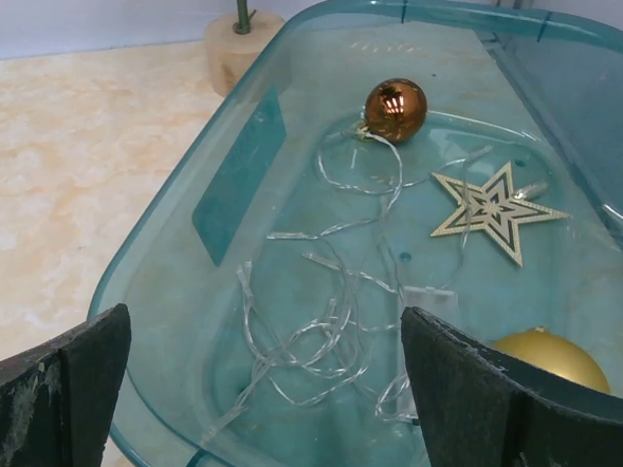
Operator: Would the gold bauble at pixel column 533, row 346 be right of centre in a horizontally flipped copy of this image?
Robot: no
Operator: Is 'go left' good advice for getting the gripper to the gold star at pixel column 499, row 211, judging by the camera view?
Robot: no
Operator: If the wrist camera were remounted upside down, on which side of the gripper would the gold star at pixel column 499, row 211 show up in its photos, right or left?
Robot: left
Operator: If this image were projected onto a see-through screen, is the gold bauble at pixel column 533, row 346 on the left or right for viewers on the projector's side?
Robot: right
